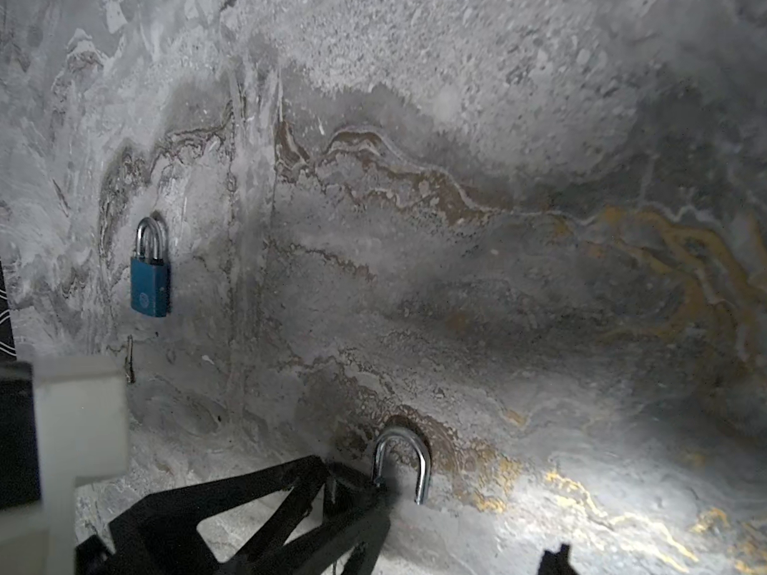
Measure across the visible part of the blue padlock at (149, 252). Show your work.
Physical size ≈ 6.6 cm
Edges: (149, 216), (149, 316)
Apparent size = 316 − 216 = 100 px
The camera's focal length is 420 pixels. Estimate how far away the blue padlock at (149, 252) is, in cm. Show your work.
Distance from the camera = focal length × physical size / apparent size = 420 × 6.6 / 100 = 27.7 cm
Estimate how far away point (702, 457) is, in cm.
11.7
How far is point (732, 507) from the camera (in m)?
0.114
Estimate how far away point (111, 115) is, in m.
0.324
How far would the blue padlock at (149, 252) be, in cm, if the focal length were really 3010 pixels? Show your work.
Distance from the camera = focal length × physical size / apparent size = 3010 × 6.6 / 100 = 198.7 cm
